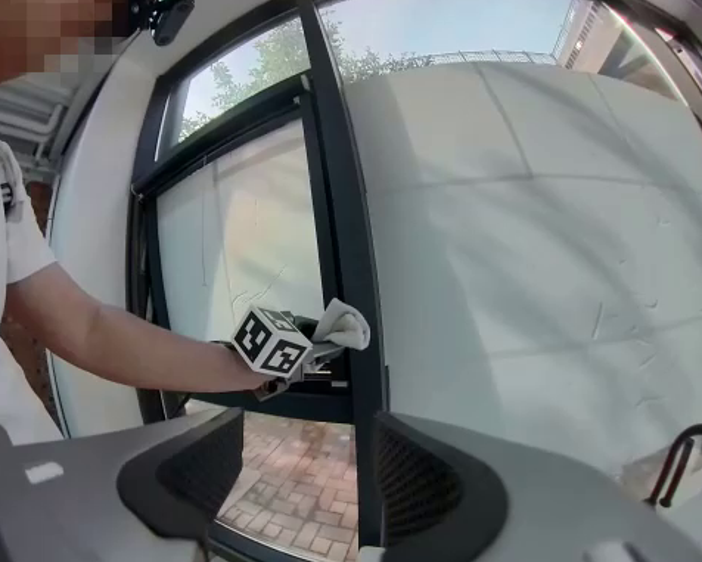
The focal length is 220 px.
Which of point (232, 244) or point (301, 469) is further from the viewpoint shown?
point (301, 469)

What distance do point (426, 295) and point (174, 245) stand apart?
874 millimetres

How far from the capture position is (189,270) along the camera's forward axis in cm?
67.1

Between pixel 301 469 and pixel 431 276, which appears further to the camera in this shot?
pixel 301 469

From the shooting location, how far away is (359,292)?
419 millimetres

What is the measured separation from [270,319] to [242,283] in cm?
42.1

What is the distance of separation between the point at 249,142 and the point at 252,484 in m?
1.82

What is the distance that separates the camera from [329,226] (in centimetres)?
44.4

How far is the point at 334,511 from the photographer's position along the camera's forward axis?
848 millimetres

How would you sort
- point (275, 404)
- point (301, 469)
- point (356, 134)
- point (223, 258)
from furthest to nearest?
1. point (301, 469)
2. point (223, 258)
3. point (356, 134)
4. point (275, 404)

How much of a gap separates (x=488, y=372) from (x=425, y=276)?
0.848ft

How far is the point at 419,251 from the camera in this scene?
49.2 cm

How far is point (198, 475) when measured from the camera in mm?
45

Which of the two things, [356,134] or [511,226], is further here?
[356,134]

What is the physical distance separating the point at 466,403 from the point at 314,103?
807mm

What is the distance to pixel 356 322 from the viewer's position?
36.6 cm

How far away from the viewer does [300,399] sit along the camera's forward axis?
0.43 m

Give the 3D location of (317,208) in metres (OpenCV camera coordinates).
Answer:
(-0.067, -0.153, 0.458)

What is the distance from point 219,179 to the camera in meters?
0.64

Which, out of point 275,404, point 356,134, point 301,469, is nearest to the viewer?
point 275,404

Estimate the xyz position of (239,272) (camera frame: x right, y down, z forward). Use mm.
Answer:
(-334, -32, 619)

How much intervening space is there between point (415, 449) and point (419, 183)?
21.15 inches

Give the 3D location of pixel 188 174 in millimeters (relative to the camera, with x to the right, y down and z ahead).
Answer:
(-567, -401, 640)
